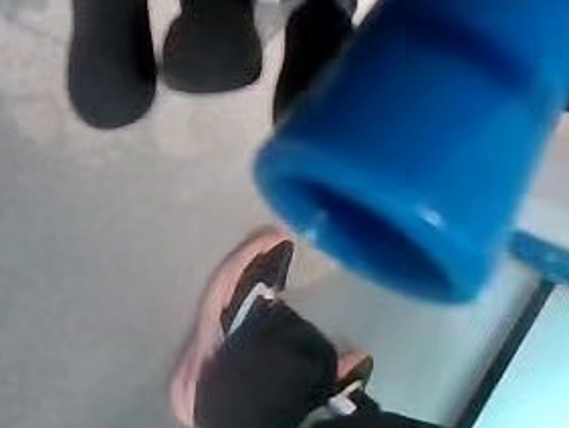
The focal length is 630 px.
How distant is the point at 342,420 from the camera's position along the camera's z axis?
0.707 m

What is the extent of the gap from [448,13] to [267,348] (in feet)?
2.439

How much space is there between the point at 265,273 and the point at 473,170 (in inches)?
31.89

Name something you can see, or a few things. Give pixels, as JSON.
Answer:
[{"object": "blue handle", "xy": [428, 146]}]

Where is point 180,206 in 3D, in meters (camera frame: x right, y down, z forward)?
(-0.123, -0.009, 0.743)

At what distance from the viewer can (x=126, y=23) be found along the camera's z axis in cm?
11.7

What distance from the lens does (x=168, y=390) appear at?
2.811ft

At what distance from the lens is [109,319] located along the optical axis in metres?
0.735

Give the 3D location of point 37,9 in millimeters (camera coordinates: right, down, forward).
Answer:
(-216, -179, 548)

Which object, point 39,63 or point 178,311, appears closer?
point 39,63

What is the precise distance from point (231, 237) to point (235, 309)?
0.110 metres

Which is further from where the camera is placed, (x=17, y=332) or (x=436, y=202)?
(x=17, y=332)

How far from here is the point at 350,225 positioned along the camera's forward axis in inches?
3.90

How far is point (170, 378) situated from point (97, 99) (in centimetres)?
77.6

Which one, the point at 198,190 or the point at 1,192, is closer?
the point at 1,192

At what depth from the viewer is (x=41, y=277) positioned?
2.132 ft

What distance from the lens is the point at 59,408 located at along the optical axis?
73.0cm

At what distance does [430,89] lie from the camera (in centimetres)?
7.6
